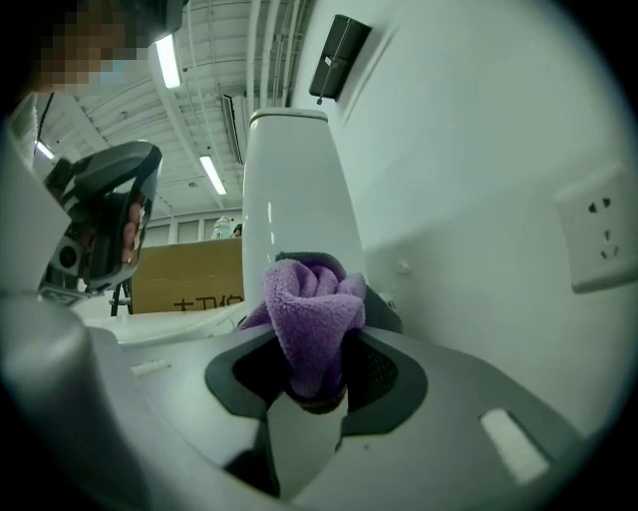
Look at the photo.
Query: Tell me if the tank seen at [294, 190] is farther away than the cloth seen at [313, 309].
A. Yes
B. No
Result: A
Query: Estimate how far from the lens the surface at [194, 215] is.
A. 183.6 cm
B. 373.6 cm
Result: B
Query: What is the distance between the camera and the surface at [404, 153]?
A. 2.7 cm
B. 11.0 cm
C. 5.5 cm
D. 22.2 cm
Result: D
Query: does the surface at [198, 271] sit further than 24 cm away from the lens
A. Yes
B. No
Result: A
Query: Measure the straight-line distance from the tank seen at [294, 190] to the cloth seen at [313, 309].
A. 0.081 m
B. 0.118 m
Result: B
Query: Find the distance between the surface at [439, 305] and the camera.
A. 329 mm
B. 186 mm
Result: B
